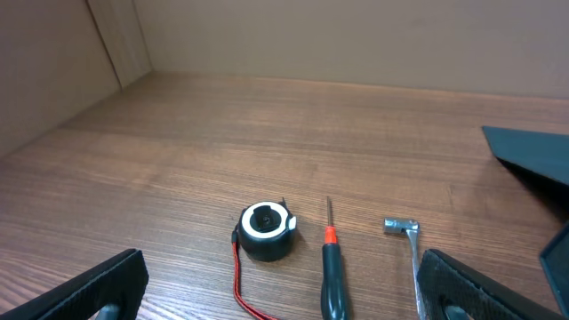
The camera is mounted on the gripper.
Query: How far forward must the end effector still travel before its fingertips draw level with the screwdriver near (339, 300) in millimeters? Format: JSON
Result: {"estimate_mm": 82}
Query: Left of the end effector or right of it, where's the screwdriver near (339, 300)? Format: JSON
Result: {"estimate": "right"}
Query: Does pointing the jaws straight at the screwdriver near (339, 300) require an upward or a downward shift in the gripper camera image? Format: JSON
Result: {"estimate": "down"}
